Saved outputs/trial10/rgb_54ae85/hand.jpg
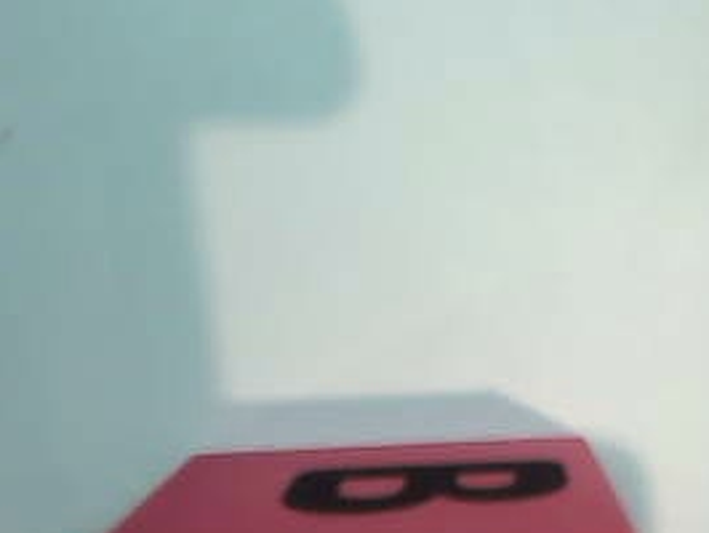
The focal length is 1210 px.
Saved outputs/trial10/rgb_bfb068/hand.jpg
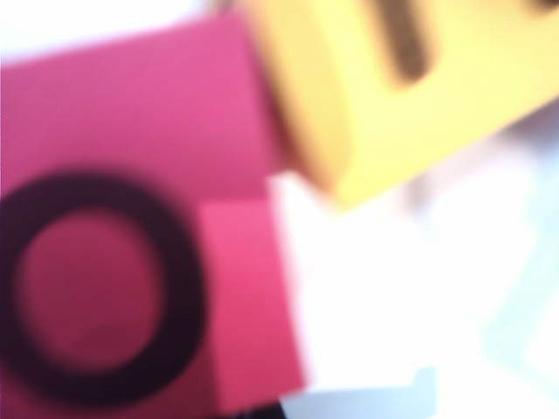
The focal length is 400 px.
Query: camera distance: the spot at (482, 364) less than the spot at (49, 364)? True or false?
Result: false
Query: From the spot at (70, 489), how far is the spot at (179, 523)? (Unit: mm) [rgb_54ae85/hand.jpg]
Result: 44
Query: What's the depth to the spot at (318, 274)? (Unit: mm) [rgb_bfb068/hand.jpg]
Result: 108
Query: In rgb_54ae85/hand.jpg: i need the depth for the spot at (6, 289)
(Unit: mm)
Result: 161
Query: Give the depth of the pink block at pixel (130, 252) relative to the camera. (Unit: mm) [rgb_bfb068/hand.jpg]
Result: 49
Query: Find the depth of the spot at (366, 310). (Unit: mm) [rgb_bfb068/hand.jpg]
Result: 112
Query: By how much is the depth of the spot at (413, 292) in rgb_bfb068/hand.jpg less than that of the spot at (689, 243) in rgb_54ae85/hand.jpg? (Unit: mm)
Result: 40
